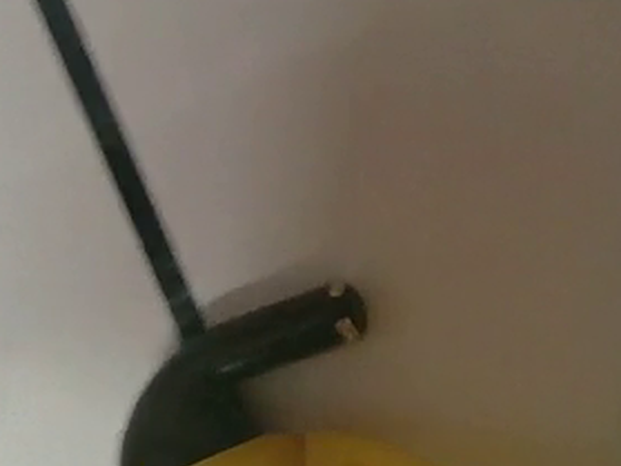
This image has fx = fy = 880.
1. Guess how far the black earbud at (221, 369) is from the lens. Report lengths in millimetres.
96 millimetres.
2. Of pixel (112, 413) and pixel (328, 143), which has the smaller depth?
Pixel (328, 143).
3. What's the distance to pixel (125, 389) from the camera position? Report lengths in millimetres.
104 millimetres.
4. Kindly provide the distance between the black earbud at (221, 369) and pixel (328, 143). Report lengths in millimetres.
28 millimetres.
5. How much distance separates the camera from pixel (83, 99)? Report lengths in millimetres.
92 millimetres.
6. Report the point-to-point distance between pixel (112, 413) and pixel (254, 328). Report lengths in millimetres.
25 millimetres.
